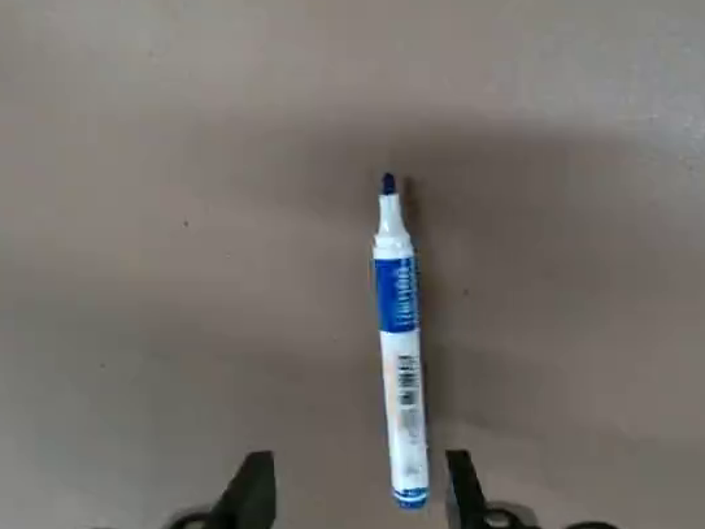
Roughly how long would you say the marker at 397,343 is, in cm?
13.7cm

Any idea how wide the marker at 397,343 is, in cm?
1.5cm

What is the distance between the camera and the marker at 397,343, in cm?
19.1cm

